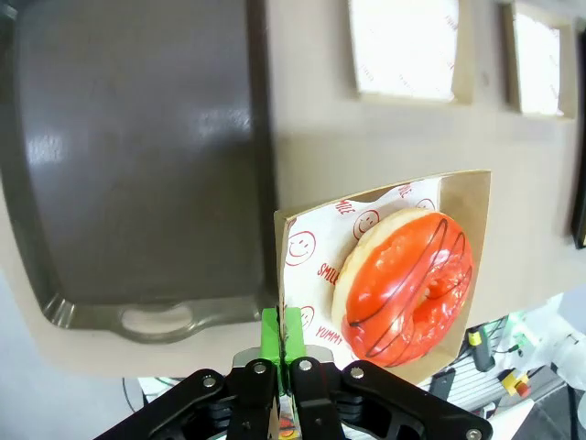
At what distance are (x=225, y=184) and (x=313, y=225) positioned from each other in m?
0.186

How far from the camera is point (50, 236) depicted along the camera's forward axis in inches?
11.46

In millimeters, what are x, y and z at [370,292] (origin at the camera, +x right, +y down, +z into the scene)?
(35, 31, 143)

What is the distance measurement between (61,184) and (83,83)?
0.102 metres

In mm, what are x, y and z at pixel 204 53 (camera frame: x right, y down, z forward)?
(-78, -151, 261)

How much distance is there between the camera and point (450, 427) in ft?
0.214

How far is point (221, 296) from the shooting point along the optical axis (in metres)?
0.347

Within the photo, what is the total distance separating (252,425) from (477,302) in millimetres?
453

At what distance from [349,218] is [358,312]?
0.141 ft

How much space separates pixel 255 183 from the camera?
12.24 inches

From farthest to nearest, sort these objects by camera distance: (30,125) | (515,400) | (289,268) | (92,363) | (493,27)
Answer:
(515,400) > (92,363) > (493,27) > (30,125) > (289,268)

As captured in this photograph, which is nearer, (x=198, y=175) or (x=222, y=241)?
(x=198, y=175)

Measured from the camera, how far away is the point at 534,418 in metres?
2.451

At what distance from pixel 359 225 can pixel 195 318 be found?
251 mm

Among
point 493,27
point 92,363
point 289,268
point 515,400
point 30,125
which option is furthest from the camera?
point 515,400

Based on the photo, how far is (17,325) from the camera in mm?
1122

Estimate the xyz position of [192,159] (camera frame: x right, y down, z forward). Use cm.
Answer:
(-9.2, -6.0, 29.2)

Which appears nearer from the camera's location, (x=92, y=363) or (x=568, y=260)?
(x=92, y=363)

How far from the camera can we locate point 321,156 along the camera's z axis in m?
0.316

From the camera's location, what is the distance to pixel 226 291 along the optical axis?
347 millimetres

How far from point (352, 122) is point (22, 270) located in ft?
1.349

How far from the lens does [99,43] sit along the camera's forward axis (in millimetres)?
238

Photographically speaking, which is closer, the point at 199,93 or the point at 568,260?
the point at 199,93
